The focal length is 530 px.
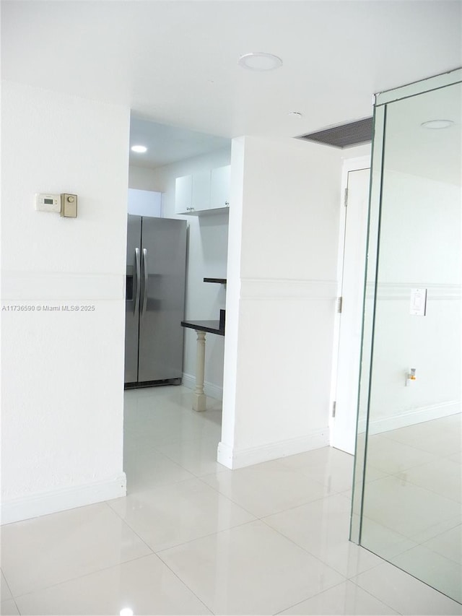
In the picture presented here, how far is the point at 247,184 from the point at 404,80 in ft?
4.15

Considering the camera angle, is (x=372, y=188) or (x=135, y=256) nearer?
(x=372, y=188)

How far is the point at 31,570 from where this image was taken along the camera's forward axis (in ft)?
7.23

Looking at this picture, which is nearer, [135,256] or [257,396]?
[257,396]

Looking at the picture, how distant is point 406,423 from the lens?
90.2 inches

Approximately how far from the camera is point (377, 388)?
241 centimetres

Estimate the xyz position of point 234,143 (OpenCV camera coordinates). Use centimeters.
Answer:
(2, -105, 336)

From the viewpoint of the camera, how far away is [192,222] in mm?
5527

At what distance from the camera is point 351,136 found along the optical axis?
3.29 meters

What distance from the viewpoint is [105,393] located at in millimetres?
2844

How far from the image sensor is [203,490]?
3062 mm

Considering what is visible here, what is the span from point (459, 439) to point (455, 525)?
377mm

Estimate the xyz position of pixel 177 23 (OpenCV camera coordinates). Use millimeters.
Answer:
(-179, -959, 1772)

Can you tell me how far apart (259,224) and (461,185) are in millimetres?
1571

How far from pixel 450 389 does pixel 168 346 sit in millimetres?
3738

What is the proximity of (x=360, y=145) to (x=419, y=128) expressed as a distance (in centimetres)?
136

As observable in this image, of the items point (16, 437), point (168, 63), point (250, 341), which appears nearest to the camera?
point (168, 63)

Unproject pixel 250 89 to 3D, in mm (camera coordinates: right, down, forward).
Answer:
(88, -1002, 2408)

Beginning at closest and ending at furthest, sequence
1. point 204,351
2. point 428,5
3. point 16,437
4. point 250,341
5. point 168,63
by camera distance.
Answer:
1. point 428,5
2. point 168,63
3. point 16,437
4. point 250,341
5. point 204,351

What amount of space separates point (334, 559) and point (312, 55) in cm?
215

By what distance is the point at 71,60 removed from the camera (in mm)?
2137

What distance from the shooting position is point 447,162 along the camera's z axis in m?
2.05

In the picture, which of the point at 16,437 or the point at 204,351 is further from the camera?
the point at 204,351
